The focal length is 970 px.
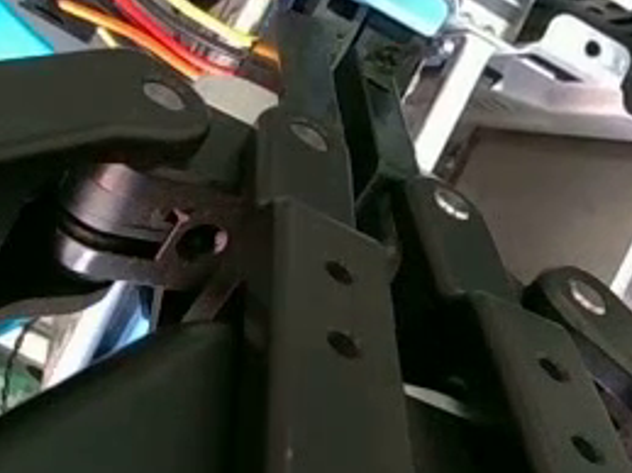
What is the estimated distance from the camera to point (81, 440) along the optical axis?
0.236 feet

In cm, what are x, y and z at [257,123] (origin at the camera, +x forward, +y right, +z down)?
(12.0, -0.7, -1.4)

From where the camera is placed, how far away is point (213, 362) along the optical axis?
8.6cm

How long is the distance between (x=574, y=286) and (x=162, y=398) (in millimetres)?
63

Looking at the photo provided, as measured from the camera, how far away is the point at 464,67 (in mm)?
176

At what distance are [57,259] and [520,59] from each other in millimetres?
115

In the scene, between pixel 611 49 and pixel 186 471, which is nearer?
pixel 186 471

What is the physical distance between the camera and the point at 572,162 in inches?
9.34

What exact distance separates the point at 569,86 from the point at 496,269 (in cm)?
8.7

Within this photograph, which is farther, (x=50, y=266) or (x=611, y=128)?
(x=611, y=128)

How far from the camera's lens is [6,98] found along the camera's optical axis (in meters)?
0.095

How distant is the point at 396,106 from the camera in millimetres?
148

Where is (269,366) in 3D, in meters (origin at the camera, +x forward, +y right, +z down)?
(0.079, -0.004, 0.010)

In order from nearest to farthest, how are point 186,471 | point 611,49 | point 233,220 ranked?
point 186,471, point 233,220, point 611,49

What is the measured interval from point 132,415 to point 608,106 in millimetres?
136

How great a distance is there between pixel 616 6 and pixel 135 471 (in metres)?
0.133

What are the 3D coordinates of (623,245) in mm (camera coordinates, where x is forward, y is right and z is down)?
(189, 58, 1)

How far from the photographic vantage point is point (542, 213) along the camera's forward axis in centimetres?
24.5

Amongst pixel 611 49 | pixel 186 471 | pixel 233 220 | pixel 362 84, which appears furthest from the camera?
pixel 611 49

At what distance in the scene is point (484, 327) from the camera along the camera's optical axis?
3.97 inches

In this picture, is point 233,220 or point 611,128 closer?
point 233,220

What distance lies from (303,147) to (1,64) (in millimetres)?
38

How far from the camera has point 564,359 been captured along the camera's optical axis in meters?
0.100
